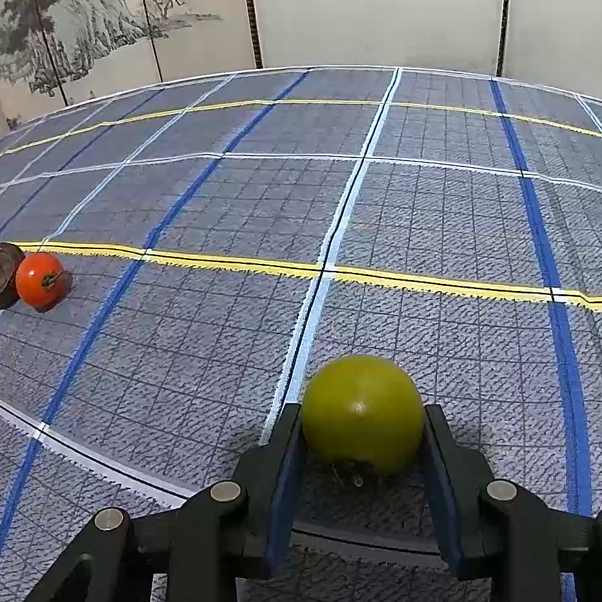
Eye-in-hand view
To place the yellow-green fruit located at (362, 406) at the red tomato located at (39, 275), the robot would have to move it horizontally to the left in the image.
Sliding the yellow-green fruit located at (362, 406) over to the red tomato located at (39, 275) would move it in the image in this vertical direction: up.
toward the red tomato located at (39, 275), the camera-relative depth direction for the yellow-green fruit located at (362, 406): farther
